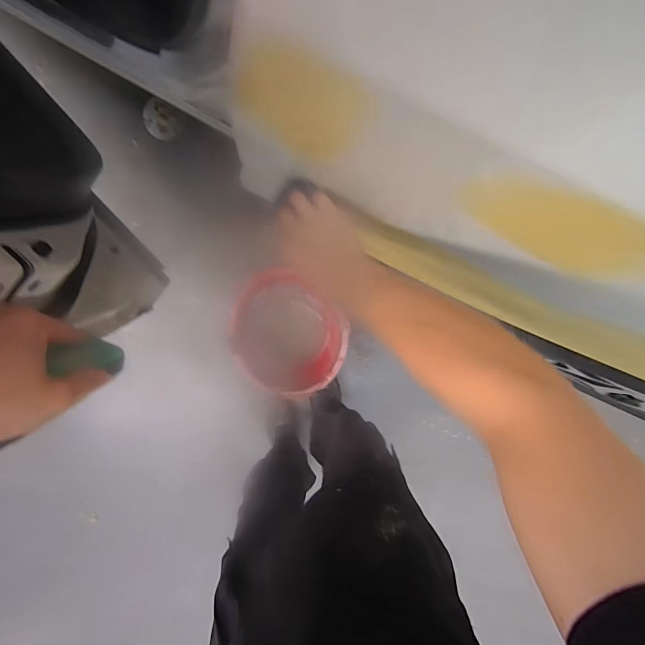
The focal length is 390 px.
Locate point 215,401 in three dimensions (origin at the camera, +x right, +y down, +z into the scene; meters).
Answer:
(-0.582, 0.423, 2.023)

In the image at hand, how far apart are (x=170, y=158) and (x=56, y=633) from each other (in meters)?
2.067

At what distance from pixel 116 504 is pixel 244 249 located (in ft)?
4.681

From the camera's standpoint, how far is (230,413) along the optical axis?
2.037 meters

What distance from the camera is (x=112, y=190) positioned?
1.147m

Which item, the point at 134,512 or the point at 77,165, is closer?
the point at 77,165

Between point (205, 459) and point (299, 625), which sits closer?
point (299, 625)

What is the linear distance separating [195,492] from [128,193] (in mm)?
1525

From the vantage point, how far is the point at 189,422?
1973 millimetres

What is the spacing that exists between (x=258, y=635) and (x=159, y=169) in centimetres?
120.3

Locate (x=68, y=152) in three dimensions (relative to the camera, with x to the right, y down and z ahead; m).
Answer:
(-0.335, -0.223, 0.490)

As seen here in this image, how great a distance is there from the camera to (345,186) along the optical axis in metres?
0.488

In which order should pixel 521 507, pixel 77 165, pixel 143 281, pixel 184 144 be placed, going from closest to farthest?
pixel 521 507 < pixel 77 165 < pixel 143 281 < pixel 184 144

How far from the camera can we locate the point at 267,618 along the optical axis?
1.621 feet

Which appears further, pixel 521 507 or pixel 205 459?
pixel 205 459

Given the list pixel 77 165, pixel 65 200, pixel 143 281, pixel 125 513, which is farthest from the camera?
pixel 125 513

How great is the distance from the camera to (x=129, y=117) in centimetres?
109.0

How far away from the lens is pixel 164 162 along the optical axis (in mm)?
1183

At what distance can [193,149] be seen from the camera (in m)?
1.185

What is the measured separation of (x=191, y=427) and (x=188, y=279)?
2.542ft

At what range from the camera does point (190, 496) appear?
1962 millimetres

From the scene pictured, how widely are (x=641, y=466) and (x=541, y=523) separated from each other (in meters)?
0.071

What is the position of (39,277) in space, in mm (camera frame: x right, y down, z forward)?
(-275, -44, 355)
